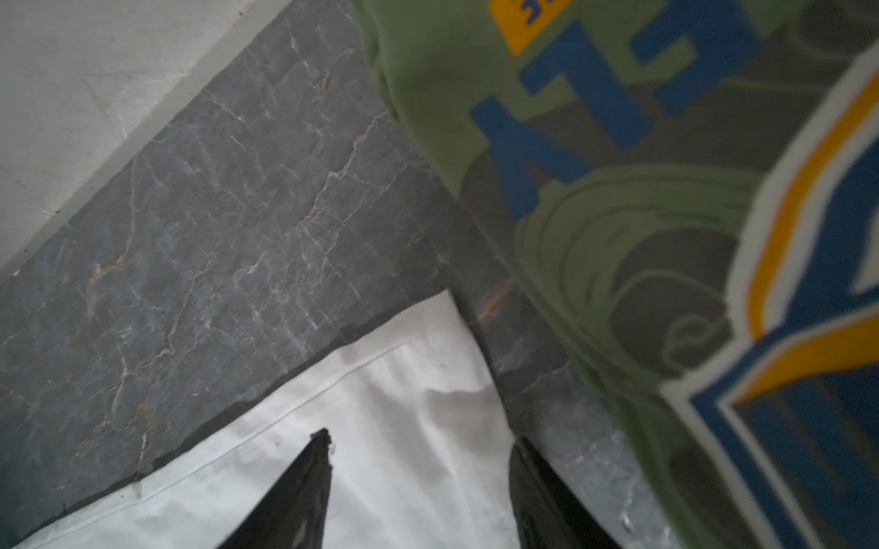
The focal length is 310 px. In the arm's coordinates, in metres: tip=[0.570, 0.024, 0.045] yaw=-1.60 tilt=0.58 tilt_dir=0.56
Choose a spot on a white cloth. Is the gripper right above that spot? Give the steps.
White cloth: at (401, 395)
Where the gripper would land: (453, 414)
Offset right in the image ~ -0.022 m
Offset up in the image ~ 0.004 m
Image right, in the arm's axes = (cos(yaw), sin(yaw)) = (cos(-1.60), sin(-1.60)) = (-0.029, -1.000)
Image up, in the arm's axes = (-sin(yaw), cos(yaw)) = (1.000, -0.029)
Move = offset right * image right + offset up * image up = -0.022 * (-0.029, -1.000) + 0.004 * (1.000, -0.029) = (0.005, 0.022) m
Target = tip + move = (0.570, 0.024) + (0.005, 0.022) = (0.575, 0.046) m
Distance to move = sqrt(0.005**2 + 0.022**2) = 0.023 m
Lined up (within 0.02 m)? 0.023 >= 0.02, so no
